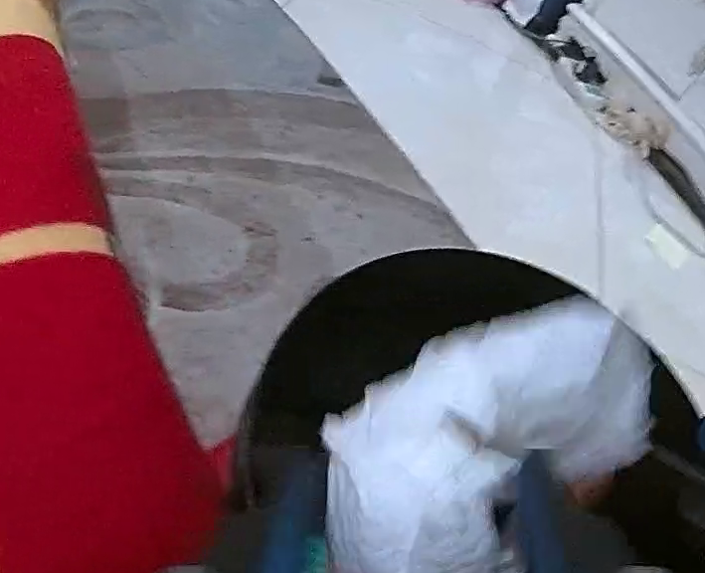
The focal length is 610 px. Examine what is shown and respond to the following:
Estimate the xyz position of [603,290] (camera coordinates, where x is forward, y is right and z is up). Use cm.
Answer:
(102.0, 43.9, -0.5)

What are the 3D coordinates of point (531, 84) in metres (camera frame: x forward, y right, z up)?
(1.422, 0.433, 0.507)

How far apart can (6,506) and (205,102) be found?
94.3 centimetres

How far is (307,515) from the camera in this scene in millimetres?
104

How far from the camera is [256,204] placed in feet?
2.90

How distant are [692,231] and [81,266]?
4.587 ft

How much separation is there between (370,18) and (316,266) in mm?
802

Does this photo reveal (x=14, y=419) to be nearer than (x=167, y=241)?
Yes

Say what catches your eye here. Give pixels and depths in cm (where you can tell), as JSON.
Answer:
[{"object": "crumpled white tissue", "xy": [471, 458]}, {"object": "black bin", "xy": [362, 318], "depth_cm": 23.9}]

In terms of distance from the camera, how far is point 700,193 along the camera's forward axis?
1.31 m

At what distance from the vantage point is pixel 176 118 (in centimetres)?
94.4

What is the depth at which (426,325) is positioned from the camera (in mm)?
262

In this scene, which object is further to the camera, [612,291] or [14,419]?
[612,291]

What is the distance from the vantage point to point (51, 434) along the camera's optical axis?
0.15 meters

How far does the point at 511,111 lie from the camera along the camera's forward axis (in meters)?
1.29

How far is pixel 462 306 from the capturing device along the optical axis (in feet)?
0.86

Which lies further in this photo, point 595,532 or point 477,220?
point 477,220

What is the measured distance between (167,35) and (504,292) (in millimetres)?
1044
